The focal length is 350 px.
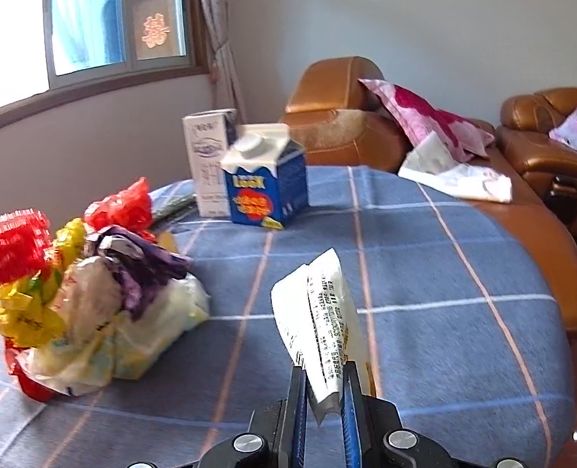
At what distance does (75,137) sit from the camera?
4.464ft

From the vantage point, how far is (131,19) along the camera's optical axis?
1591 millimetres

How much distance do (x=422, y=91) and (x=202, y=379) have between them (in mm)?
2466

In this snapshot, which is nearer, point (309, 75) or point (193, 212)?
point (193, 212)

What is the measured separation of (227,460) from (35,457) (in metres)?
0.169

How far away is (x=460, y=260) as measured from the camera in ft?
0.881

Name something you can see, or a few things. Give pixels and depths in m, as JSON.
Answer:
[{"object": "blue milk carton", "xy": [265, 180], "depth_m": 0.363}, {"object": "white printed paper wrapper", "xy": [323, 312], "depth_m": 0.123}, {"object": "white box", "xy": [207, 162], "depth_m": 0.401}]

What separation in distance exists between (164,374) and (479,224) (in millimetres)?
313

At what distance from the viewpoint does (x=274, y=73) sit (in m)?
2.425

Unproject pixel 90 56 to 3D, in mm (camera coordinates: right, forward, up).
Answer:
(-1003, 1424, 931)

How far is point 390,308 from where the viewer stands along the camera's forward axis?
0.761 feet

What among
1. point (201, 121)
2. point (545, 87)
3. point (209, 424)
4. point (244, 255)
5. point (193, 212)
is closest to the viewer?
point (209, 424)

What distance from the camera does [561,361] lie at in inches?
6.15

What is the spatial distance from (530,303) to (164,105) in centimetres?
210.1

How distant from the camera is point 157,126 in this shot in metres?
1.887

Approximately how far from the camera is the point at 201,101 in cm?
225.0

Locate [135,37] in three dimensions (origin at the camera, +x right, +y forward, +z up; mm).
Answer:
(-878, 1657, 1144)

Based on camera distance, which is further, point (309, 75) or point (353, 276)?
point (309, 75)
